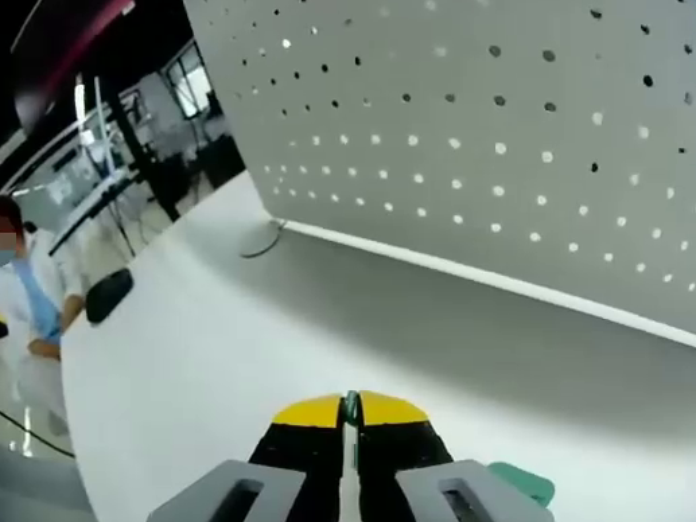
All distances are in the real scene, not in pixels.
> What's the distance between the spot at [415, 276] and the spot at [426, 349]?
Approximately 2.5 in
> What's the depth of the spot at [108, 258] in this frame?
Approximately 73.9 in
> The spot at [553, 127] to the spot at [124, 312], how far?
Approximately 17.4 in
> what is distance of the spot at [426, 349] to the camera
Approximately 6.6 in
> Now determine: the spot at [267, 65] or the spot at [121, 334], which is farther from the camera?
The spot at [121, 334]
